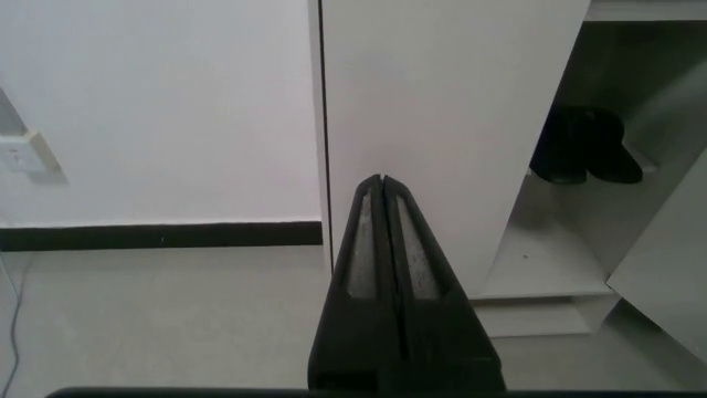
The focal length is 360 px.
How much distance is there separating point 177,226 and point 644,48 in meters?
0.884

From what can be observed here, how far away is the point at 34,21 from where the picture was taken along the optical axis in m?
0.531

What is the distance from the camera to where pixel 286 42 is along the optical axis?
56.0cm

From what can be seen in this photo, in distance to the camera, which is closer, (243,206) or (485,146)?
(485,146)

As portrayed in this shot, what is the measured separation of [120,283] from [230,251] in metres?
0.229

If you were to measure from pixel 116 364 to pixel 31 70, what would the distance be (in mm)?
512

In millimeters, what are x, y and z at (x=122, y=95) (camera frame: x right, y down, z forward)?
(-386, -180, 604)

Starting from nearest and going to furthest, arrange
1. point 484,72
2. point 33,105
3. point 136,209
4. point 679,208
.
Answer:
point 484,72 → point 679,208 → point 33,105 → point 136,209

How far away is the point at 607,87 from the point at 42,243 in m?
1.162

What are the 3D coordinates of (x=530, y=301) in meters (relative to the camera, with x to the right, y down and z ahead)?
(0.347, 0.190, 0.700)

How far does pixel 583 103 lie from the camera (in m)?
0.637

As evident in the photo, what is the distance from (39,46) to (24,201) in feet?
1.153

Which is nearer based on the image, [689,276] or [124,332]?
[689,276]

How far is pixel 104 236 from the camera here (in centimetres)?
78.3

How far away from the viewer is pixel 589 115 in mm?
555

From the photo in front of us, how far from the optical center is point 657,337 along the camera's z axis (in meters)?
0.673

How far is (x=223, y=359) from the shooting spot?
644 mm

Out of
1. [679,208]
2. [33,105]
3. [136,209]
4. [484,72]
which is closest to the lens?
[484,72]

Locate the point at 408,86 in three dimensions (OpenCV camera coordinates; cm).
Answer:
(5.3, -11.1, 34.5)

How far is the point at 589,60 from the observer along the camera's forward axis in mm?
597

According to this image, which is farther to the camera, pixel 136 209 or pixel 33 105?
pixel 136 209

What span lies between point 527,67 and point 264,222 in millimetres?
589

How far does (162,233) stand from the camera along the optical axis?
783 millimetres
